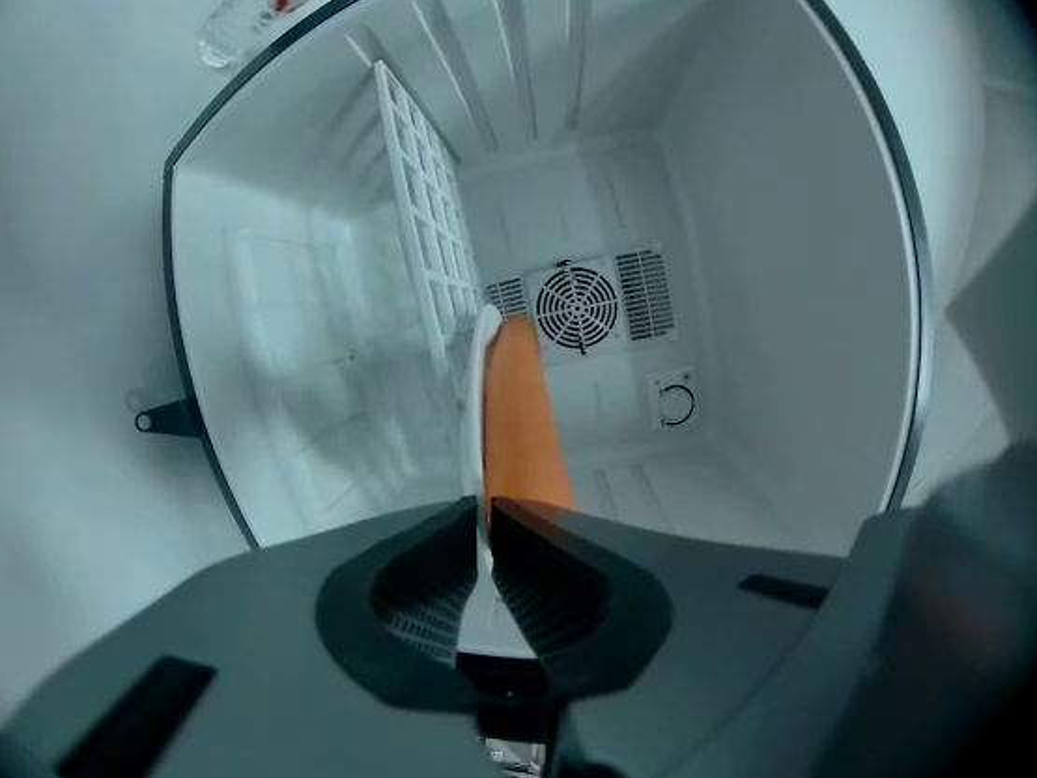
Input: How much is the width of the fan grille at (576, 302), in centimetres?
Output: approx. 7.8 centimetres
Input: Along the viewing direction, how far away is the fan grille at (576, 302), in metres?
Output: approx. 0.262 metres
